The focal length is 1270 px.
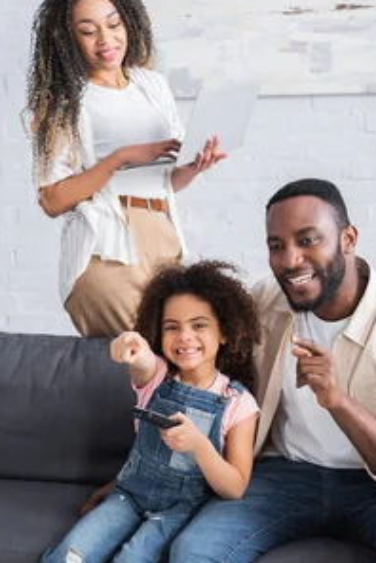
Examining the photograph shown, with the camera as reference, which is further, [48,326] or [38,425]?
[48,326]

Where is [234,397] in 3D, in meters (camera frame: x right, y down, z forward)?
(0.09, 0.22, 2.38)

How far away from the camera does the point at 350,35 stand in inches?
160

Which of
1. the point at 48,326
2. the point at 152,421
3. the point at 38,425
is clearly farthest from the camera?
the point at 48,326

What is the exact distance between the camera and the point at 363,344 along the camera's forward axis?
232 centimetres

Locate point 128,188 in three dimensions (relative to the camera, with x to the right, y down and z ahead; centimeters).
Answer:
(-14, -21, 289)

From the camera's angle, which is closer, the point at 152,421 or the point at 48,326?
the point at 152,421

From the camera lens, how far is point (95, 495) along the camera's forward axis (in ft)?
8.17

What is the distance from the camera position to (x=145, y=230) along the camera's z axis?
2.89 metres

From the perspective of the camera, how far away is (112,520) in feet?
7.69

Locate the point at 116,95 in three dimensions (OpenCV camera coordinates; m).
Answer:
(-0.16, -0.42, 2.88)

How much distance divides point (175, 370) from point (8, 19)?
2172 mm

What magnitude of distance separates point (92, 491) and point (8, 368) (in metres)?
0.35

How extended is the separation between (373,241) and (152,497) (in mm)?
2000

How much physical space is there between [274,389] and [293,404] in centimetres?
5

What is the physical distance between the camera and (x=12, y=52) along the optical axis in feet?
14.1

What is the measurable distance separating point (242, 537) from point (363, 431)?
290 millimetres

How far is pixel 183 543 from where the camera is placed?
2.20m

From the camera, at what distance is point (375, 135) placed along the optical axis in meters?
4.12

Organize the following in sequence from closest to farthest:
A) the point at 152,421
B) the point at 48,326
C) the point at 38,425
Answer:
1. the point at 152,421
2. the point at 38,425
3. the point at 48,326

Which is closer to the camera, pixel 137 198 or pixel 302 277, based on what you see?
pixel 302 277

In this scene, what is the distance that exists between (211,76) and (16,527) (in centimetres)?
215

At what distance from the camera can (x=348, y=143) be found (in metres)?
4.15
